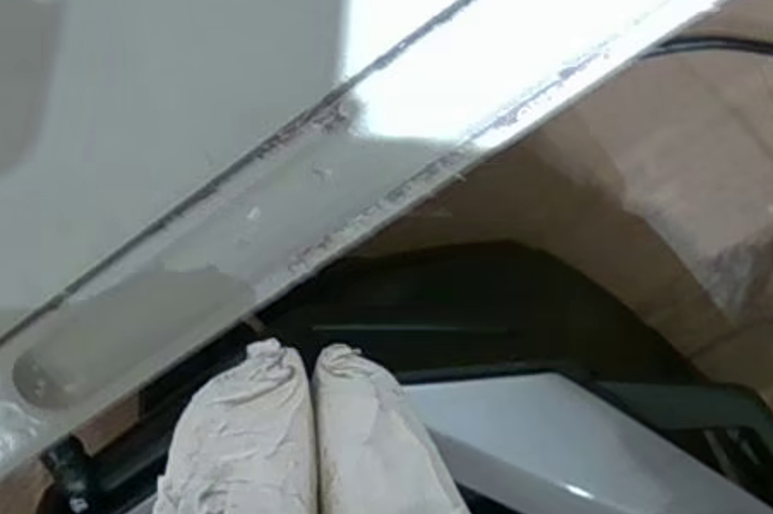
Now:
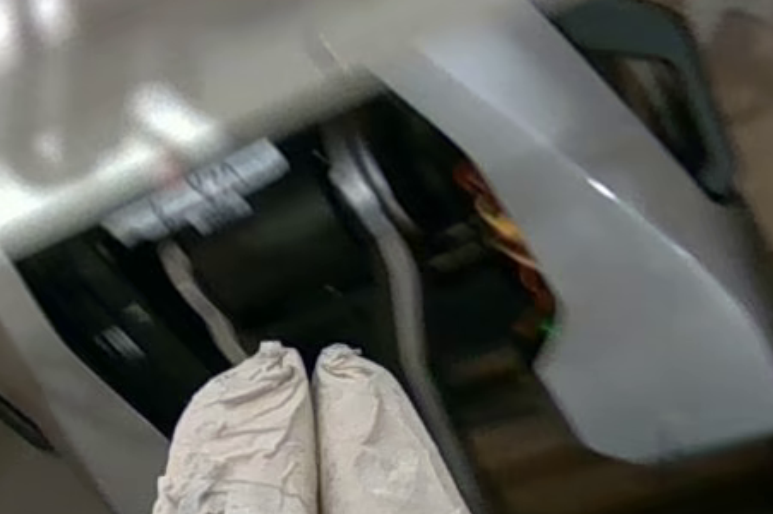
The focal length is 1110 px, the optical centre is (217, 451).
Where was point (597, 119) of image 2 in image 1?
[693, 491]
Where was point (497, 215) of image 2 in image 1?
out of view
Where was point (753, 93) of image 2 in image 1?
out of view
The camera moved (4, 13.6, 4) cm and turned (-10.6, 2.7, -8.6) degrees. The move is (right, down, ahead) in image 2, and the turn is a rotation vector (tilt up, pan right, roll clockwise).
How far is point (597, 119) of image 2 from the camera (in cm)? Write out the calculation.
In image 1: (693, 491)
Lens distortion: small
With the camera's turn undone = (693, 491) rotated by (10.6, -2.7, 8.6) degrees = (639, 353)
Parallax in y = 353 − 119 = 234 px
Pixels from centre = 353 − 451 = -98 px
Depth = (focal length × move down − pixels from centre × move ahead) ÷ parallax = (1110 × 13.6 − (-98) × 4) ÷ 234 = (15096 − (-392)) ÷ 234 = 15488 ÷ 234 = 66.2 cm
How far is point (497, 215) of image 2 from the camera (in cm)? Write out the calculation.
In image 1: out of view, so can't triangulate
Estimated depth ≈ 73.4 cm
